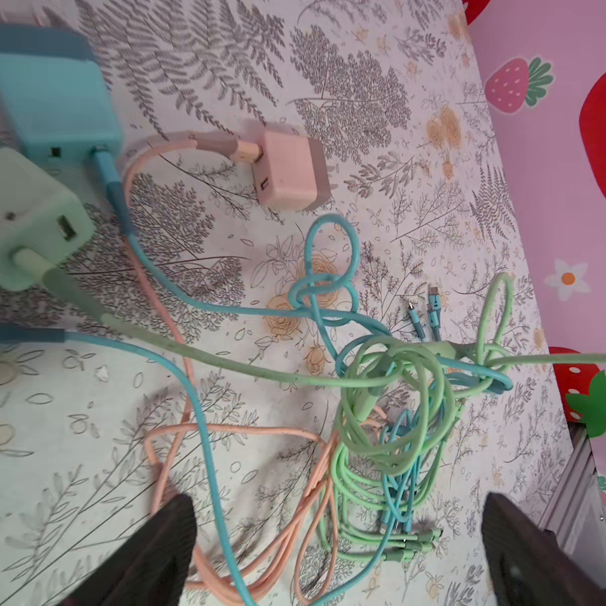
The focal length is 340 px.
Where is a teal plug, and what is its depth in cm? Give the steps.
Location: (40, 66)
Endpoints: (1, 106), (98, 67)
Size in pixels = sqrt((98 - 1)**2 + (106 - 67)**2) = 105 px
Actual size ~ 4.5 cm
Depth = focal length * actual size / size in pixels = 340 * 4.5 / 105 = 14.6 cm
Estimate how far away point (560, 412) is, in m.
0.50
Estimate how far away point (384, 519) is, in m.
0.27
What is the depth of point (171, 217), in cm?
19.1
